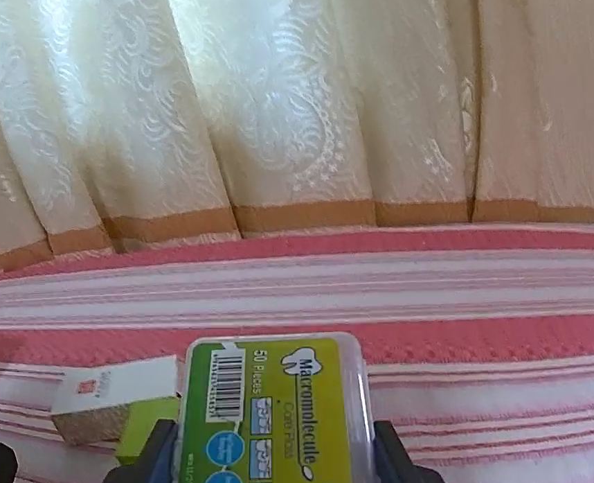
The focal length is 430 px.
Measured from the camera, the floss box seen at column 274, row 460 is 92 mm away.
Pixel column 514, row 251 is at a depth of 381 mm.
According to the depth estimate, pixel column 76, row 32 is 402 mm from the camera.
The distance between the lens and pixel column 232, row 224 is 468 mm.
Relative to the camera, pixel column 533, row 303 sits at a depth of 293 mm.
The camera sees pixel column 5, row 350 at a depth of 302 mm.
